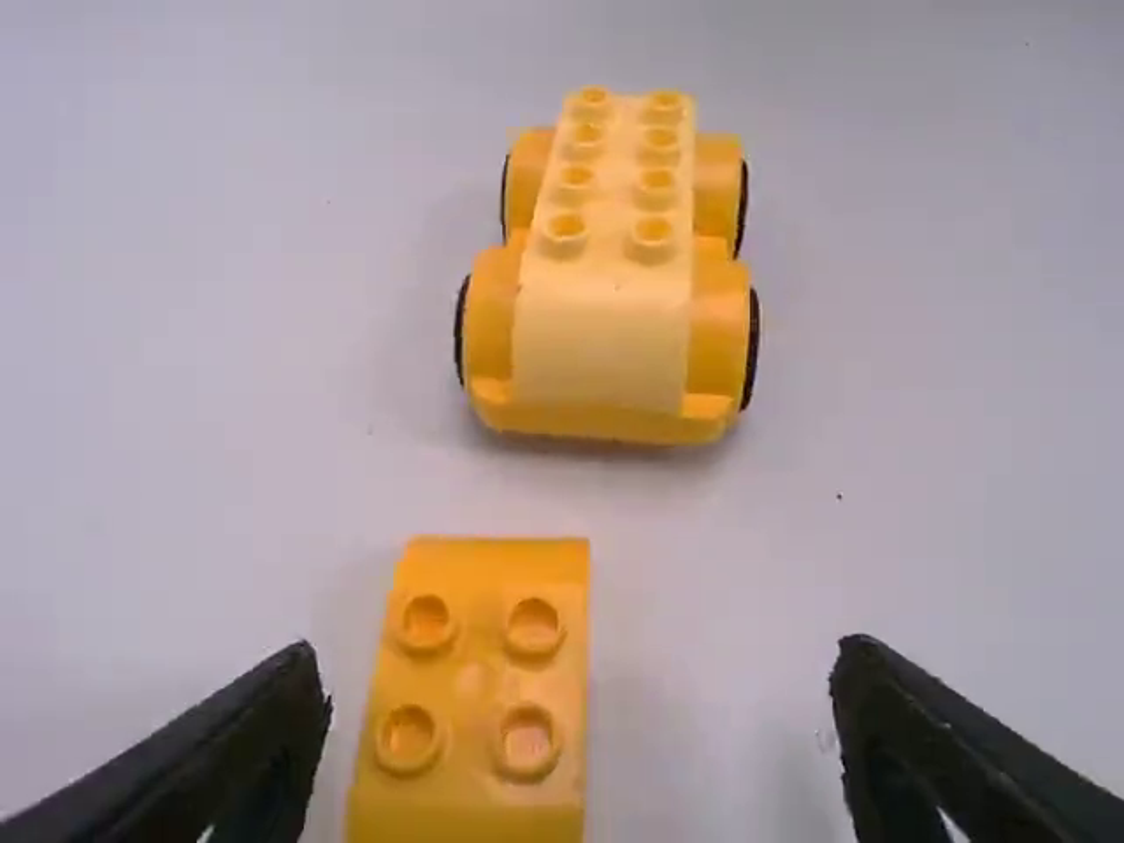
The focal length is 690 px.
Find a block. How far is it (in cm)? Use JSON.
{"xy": [469, 685], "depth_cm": 9.8}
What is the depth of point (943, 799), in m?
0.068
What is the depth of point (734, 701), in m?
0.119
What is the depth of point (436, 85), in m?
0.248
